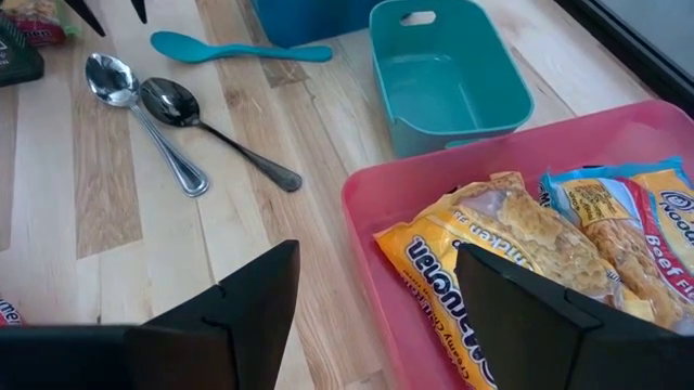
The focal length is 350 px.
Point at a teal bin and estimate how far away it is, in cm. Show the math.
Location: (457, 96)
Edges: (380, 83), (508, 52)
Size in the image = √((508 - 380)² + (83 - 52)²) = 132 px
Real size ≈ 11.5 cm
Distance = focal length × real size / size in the image = 350 × 11.5 / 132 = 30.5 cm
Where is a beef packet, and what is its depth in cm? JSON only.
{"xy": [627, 202], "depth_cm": 22.8}
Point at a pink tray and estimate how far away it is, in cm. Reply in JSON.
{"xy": [637, 133], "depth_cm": 26.7}
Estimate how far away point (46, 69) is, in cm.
34.4
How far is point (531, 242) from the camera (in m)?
0.221
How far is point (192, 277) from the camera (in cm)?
25.0
